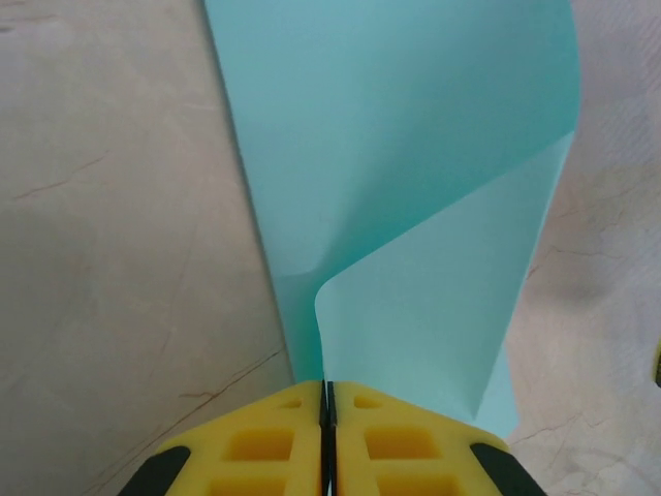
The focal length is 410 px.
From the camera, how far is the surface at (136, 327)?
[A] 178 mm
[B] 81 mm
[B]
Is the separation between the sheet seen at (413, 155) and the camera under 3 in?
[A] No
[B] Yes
[A]
